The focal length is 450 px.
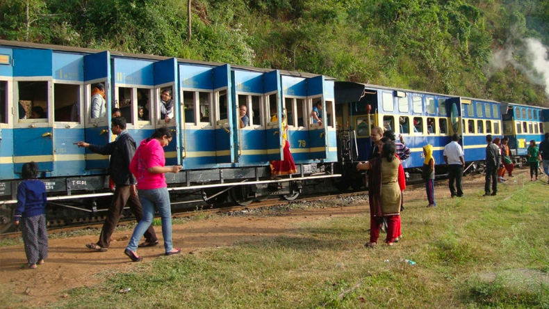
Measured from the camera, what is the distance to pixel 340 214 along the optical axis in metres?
10.1

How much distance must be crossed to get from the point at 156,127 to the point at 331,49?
1629cm

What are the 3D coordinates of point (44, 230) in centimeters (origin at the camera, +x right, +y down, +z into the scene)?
(-296, 98, 580)

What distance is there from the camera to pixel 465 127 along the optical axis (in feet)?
60.8

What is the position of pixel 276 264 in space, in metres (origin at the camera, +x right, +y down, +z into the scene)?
(0.03, 1.41, 5.79)

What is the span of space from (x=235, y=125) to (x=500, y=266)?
6.54 metres

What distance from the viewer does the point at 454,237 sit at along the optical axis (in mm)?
6539

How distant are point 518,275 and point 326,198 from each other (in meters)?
8.04

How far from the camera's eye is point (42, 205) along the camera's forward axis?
5.82 metres

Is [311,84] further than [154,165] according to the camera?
Yes

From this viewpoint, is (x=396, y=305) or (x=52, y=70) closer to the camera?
(x=396, y=305)

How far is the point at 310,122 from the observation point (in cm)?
1227

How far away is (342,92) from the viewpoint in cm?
1437

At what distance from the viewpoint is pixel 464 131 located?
60.4 feet

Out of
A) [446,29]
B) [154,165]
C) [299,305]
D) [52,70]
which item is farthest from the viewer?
[446,29]

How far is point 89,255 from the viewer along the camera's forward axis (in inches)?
251

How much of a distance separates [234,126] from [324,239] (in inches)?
165

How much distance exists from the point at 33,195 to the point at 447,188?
42.2 feet

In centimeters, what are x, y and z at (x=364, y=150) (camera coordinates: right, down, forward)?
(290, -12, 1458)

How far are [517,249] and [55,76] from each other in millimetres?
8176

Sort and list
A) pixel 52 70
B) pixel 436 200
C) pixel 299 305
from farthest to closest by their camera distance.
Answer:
pixel 436 200 → pixel 52 70 → pixel 299 305

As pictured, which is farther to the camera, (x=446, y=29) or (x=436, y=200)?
(x=446, y=29)

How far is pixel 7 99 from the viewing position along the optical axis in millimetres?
7840
